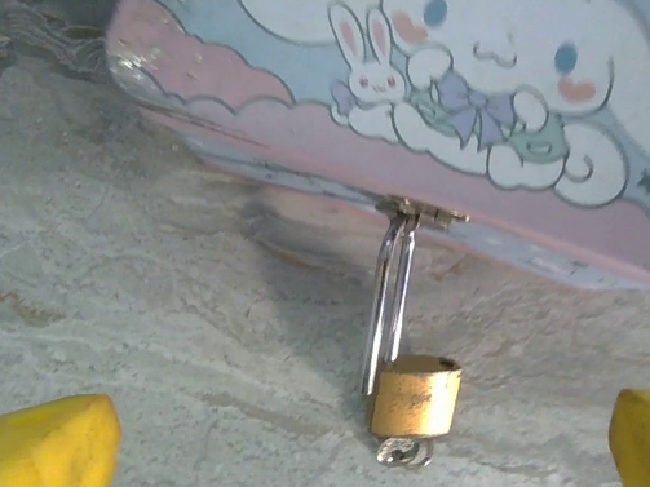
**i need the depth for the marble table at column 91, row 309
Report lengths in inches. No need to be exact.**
7 in

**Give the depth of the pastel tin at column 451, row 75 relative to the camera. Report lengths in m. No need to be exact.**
0.12 m

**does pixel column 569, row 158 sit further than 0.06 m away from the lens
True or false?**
True

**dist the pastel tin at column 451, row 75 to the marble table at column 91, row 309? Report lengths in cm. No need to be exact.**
15 cm

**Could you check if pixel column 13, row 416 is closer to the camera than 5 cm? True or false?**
False

